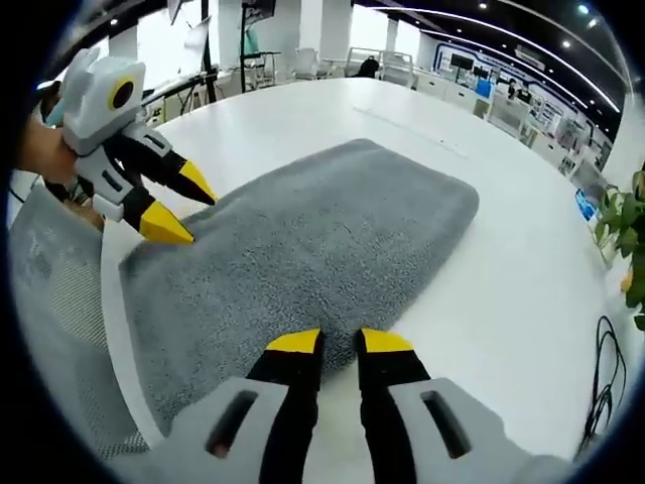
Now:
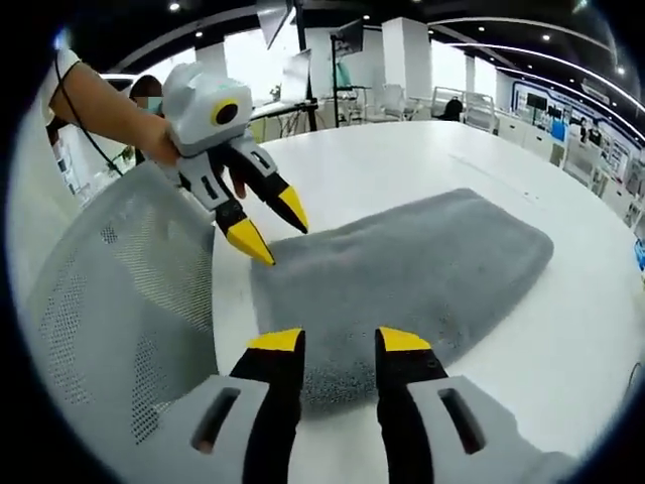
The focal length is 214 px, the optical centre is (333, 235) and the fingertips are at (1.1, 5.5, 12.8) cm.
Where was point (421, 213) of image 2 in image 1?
[310, 169]
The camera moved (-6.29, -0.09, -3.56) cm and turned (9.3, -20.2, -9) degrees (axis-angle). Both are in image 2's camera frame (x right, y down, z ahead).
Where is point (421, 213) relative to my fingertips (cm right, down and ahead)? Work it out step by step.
In image 1: (310, 169)
Lens distortion: too large to triangulate
Depth ≈ 29.5 cm
Right of the camera ≈ 12.9 cm
Down from the camera ≈ -3.3 cm
Offset = (right, down, depth) - fingertips = (12.9, -3.3, 29.5) - (1.1, 5.5, 12.8) = (11.8, -8.8, 16.7) cm
Would the fingertips close on that exact spot? no
